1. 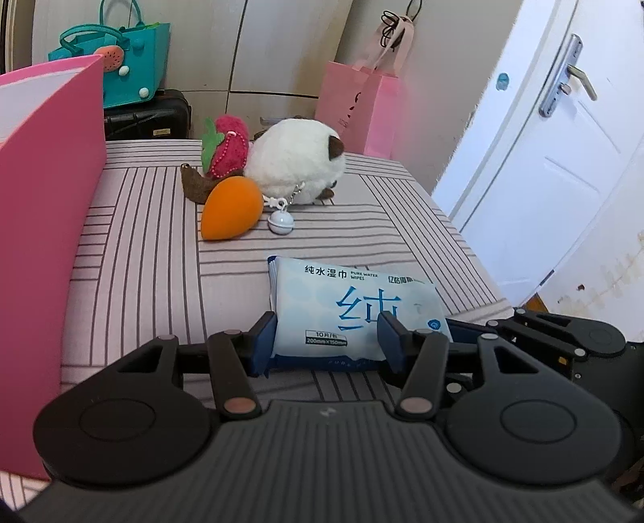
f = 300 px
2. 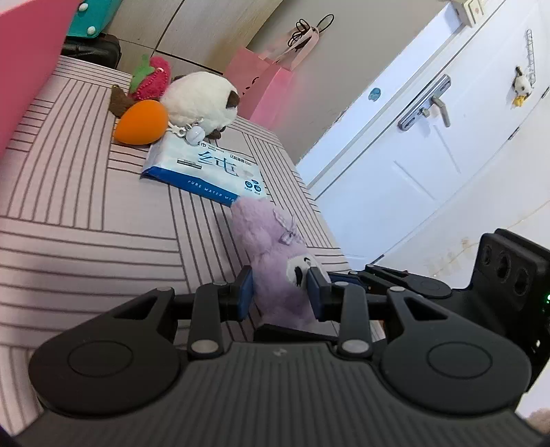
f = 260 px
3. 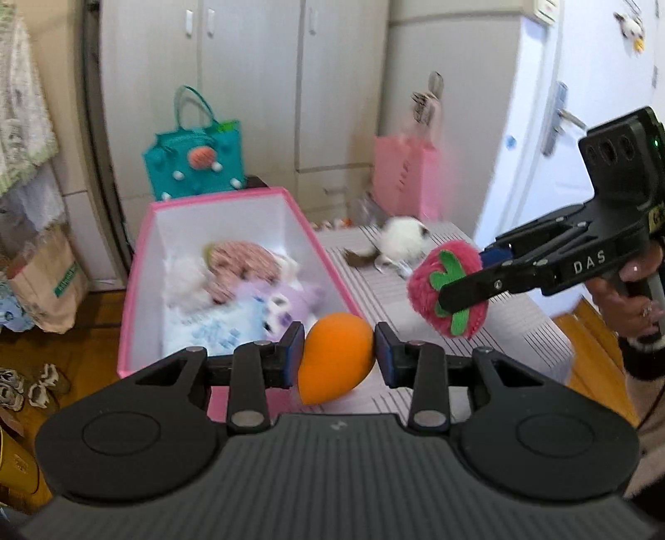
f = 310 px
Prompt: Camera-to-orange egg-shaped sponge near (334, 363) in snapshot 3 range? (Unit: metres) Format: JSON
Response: {"result_m": 0.148}

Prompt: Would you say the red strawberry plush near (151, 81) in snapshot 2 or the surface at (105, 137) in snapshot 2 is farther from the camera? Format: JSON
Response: {"result": "red strawberry plush near (151, 81) in snapshot 2"}

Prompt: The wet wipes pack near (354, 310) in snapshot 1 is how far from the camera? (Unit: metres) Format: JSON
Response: {"result_m": 0.170}

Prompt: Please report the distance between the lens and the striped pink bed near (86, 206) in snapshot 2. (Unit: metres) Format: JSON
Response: {"result_m": 0.135}

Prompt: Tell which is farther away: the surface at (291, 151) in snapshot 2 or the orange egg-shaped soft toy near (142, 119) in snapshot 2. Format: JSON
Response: {"result": "surface at (291, 151) in snapshot 2"}

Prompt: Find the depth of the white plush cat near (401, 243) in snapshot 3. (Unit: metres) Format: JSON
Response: {"result_m": 0.474}

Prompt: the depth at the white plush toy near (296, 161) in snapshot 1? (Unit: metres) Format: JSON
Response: {"result_m": 0.220}

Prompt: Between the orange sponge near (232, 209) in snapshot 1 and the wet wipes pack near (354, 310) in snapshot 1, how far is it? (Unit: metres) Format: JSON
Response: {"result_m": 0.108}

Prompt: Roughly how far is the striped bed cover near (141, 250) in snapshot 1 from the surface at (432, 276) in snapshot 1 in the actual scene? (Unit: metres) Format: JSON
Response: {"result_m": 0.234}

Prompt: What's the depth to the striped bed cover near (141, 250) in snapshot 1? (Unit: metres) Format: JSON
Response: {"result_m": 0.182}

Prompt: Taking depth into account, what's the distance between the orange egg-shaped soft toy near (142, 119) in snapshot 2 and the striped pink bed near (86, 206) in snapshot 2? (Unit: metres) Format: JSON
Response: {"result_m": 0.093}

